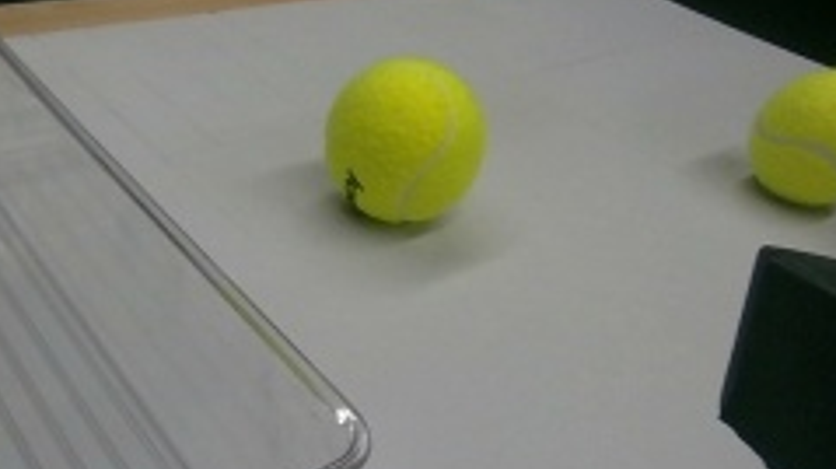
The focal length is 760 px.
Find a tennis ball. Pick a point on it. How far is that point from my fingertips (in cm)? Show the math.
Where the fingertips would meet: pixel (352, 286), depth ≈ 10.8 cm
Tennis ball: pixel (407, 127), depth ≈ 28.8 cm
Ahead = object depth - fingertip depth = 28.8 - 10.8 = 18.0 cm
Right of the fingertips ≈ 2.9 cm
Down from the fingertips ≈ -6.8 cm
Distance = sqrt(ahead^2 + right^2 + down^2) = sqrt(18.0^2 + 2.9^2 + (-6.8)^2) = 19.5 cm
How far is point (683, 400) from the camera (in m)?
0.27
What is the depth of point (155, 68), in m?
0.42
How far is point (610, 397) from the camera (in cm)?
26.4
